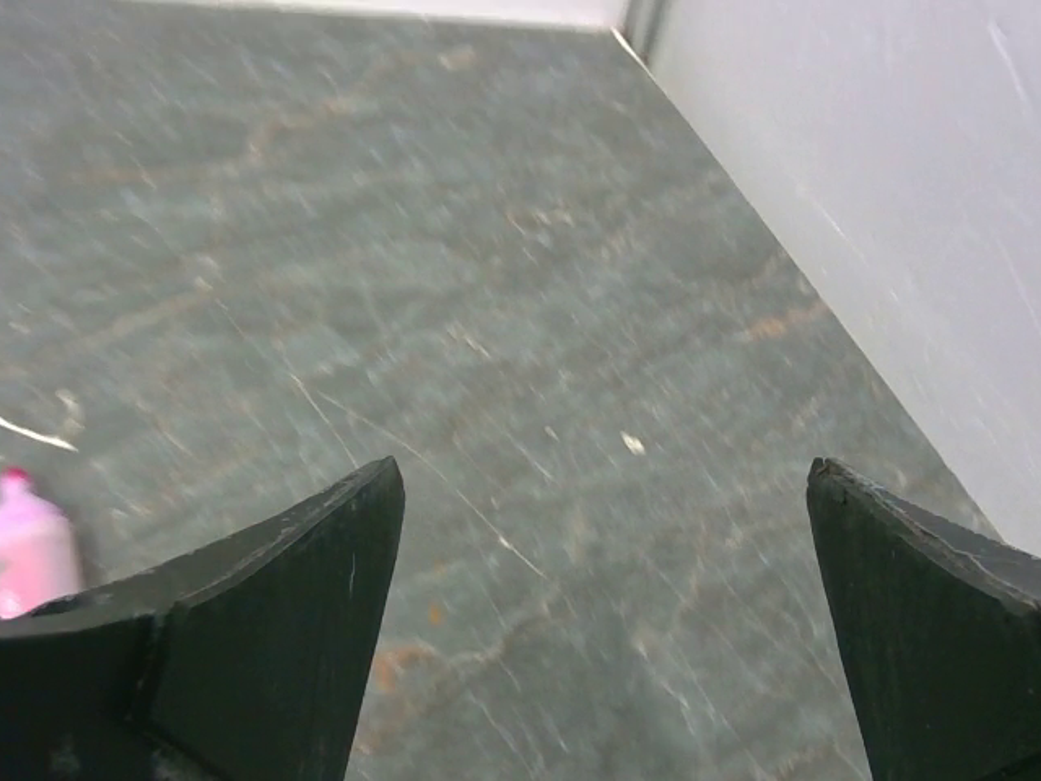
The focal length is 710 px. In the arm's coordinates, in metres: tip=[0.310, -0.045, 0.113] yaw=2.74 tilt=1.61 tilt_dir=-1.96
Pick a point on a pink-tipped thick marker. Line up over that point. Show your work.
Pink-tipped thick marker: at (20, 552)
Where the gripper would land: (530, 656)
Error right in the image ≈ -0.149 m
Error up in the image ≈ 0.011 m
Image right, in the arm's axes = (cos(yaw), sin(yaw)) = (cos(2.74), sin(2.74)) = (-0.920, 0.391)
Image up, in the arm's axes = (-sin(yaw), cos(yaw)) = (-0.391, -0.920)
Move = error right * image right + error up * image up = -0.149 * (-0.920, 0.391) + 0.011 * (-0.391, -0.920) = (0.133, -0.068) m
Goal = tip + move = (0.310, -0.045) + (0.133, -0.068) = (0.443, -0.113) m
Length of the move = sqrt(0.133^2 + (-0.068)^2) = 0.149 m
Lined up to begin with (within 0.02 m)? 0.149 >= 0.02, so no
